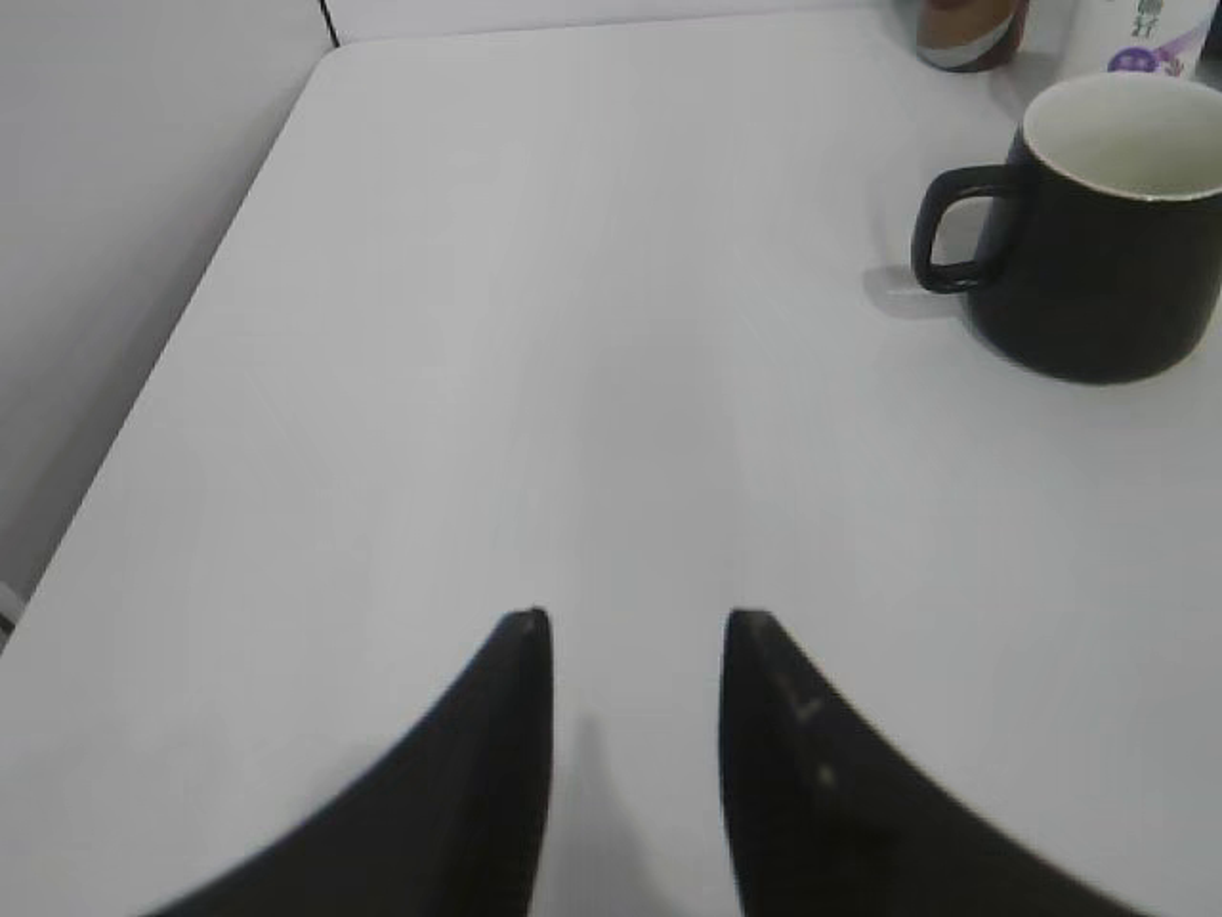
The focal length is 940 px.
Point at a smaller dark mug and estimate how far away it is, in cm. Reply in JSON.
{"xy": [1093, 277], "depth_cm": 34.6}
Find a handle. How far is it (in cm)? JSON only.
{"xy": [957, 186], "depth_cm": 35.9}
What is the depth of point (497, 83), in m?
0.574
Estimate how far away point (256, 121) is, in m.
0.564
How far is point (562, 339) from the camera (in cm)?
41.7
